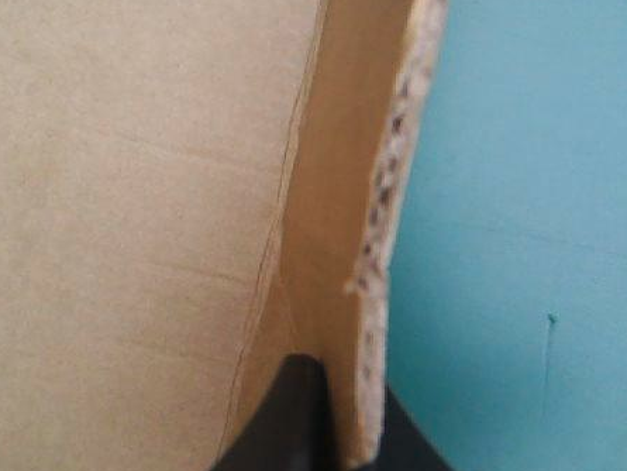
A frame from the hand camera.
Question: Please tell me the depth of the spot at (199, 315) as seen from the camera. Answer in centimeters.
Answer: 17.6

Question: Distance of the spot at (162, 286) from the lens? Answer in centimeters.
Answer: 17.7

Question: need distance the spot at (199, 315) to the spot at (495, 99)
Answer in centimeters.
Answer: 9.2

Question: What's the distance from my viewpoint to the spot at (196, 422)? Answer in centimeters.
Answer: 17.6

